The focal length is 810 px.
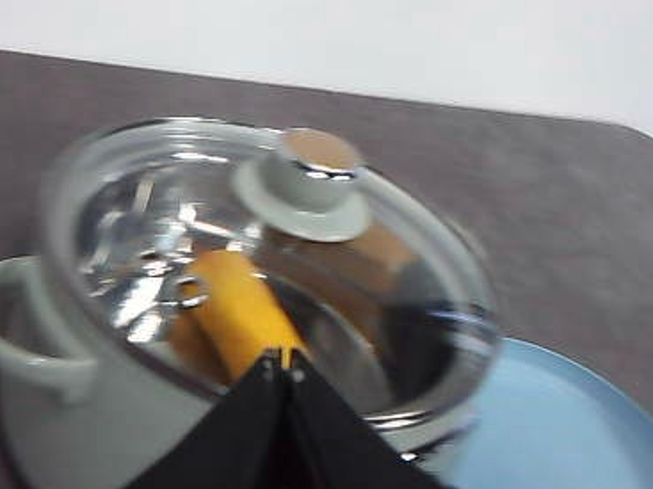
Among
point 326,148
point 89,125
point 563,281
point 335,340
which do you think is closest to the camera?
point 326,148

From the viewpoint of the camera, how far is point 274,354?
13.6 centimetres

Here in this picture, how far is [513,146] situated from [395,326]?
569 mm

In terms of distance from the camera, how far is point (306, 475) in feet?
0.322

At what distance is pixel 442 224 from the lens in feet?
1.632

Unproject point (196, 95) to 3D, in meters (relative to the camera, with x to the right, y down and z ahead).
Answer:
(-0.135, -0.156, 0.828)

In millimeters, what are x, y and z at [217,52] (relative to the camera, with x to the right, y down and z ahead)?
(-120, -212, 878)

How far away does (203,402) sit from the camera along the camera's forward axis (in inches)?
12.31

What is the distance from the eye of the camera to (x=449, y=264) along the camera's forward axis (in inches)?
18.73

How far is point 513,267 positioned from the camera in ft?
2.490

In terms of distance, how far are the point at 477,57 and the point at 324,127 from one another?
277 millimetres

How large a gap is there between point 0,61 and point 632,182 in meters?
0.754

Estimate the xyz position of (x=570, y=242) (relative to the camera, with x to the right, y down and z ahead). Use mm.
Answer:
(247, -2, 839)

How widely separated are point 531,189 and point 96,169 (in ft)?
2.018

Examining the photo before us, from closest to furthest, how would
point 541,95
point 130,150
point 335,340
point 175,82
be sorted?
point 130,150 → point 335,340 → point 175,82 → point 541,95

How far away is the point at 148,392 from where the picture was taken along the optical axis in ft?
1.041

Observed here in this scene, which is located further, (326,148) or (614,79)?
(614,79)

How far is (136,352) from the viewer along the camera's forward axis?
0.315m

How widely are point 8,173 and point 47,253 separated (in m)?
0.298

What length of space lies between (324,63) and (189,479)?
2.912ft

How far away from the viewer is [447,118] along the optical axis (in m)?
1.007

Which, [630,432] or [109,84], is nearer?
[630,432]

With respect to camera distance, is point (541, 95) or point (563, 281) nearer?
point (563, 281)
